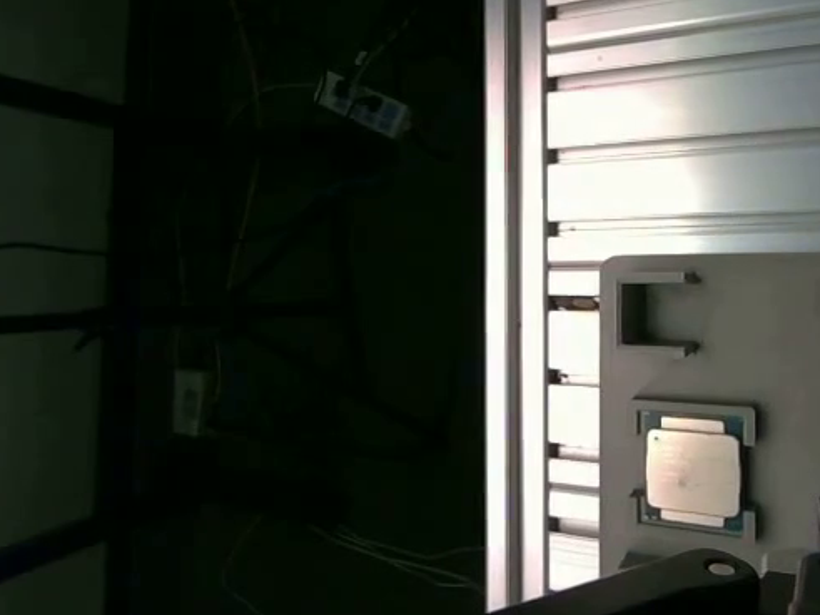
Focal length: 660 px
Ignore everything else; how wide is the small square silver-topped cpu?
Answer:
Around 1.7 inches, I'd say.
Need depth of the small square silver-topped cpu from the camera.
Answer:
Approximately 12.3 inches.
